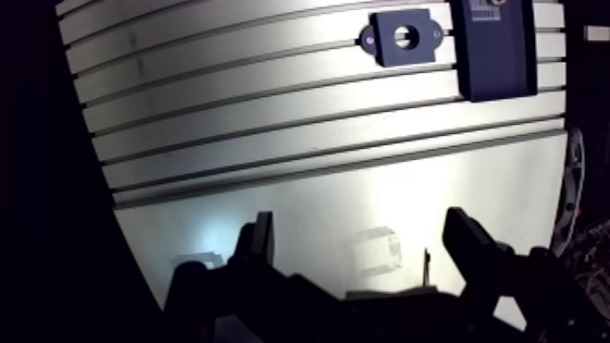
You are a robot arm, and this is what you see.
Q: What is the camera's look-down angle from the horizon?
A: 69 degrees
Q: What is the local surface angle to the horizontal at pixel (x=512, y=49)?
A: 2 degrees
